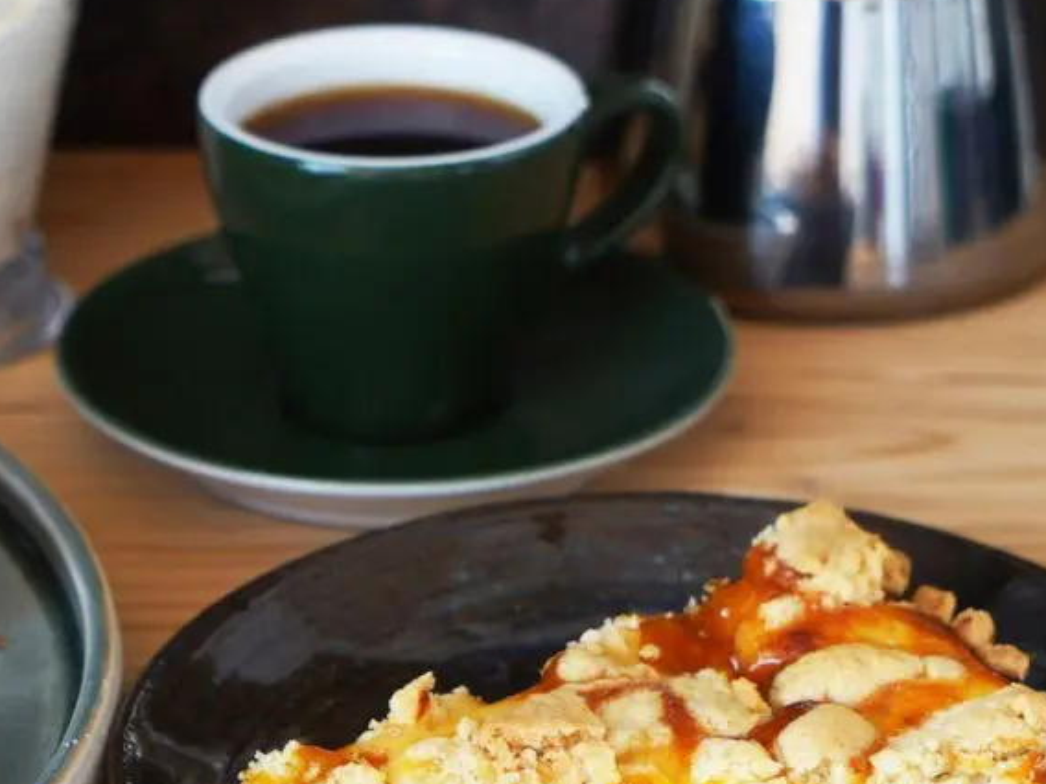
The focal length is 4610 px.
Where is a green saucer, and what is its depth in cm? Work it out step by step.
Position in the image: (271, 466)
Edge pixels: (65, 389), (720, 389)
Apparent span = 720 - 65 = 655 px
Real span ~ 13.3 cm
Distance from the camera = focal length * real span / apparent span = 4610 * 13.3 / 655 = 93.6 cm
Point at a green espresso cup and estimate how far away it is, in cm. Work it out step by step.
Position in the image: (417, 230)
Edge pixels: (251, 295), (669, 94)
Apparent span = sqrt((669 - 251)**2 + (295 - 94)**2) = 464 px
Real span ~ 9.1 cm
Distance from the camera = focal length * real span / apparent span = 4610 * 9.1 / 464 = 90.4 cm
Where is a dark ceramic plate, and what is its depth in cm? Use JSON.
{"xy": [501, 646], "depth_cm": 83.5}
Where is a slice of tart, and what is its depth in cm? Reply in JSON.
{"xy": [711, 749], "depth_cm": 75.5}
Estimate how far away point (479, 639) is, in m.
0.836
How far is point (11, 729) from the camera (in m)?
0.829
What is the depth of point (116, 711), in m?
0.807
